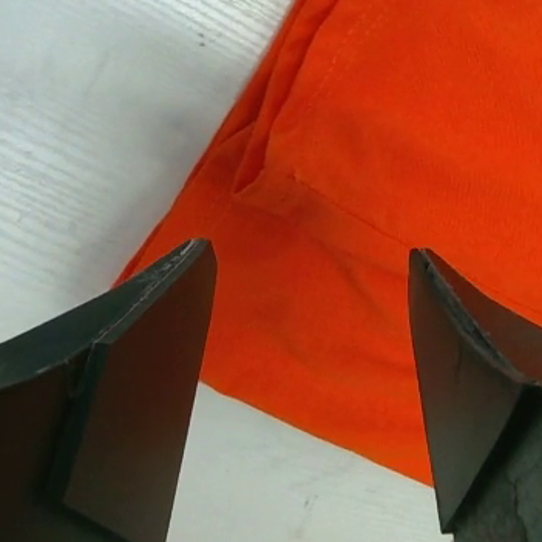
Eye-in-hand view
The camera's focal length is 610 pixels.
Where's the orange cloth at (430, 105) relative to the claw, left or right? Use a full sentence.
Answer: Aligning the TCP with the orange cloth requires a shift to the right.
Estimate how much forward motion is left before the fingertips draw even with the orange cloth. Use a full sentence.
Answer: The approach-axis offset between the TCP and the orange cloth is 10.0 cm.
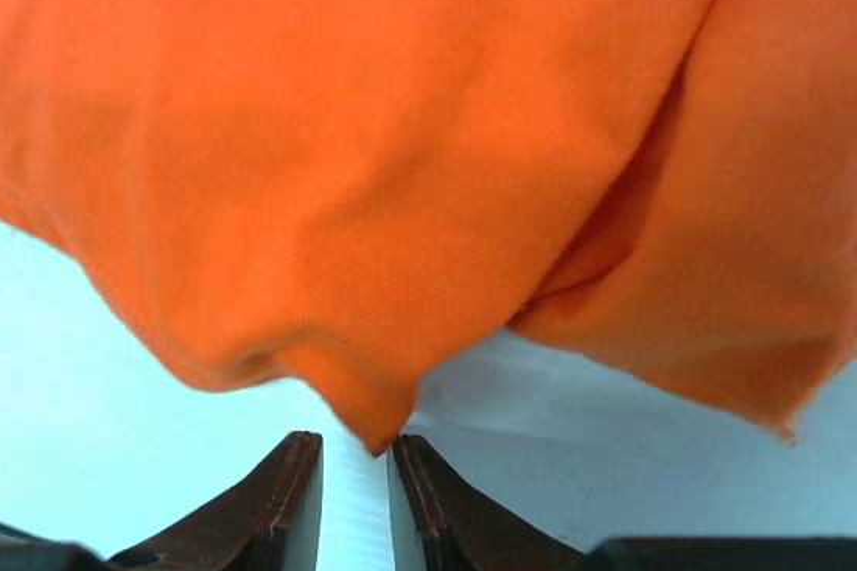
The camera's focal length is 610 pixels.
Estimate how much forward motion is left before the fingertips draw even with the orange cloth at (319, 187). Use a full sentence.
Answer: The approach-axis offset between the TCP and the orange cloth is 1.0 cm.
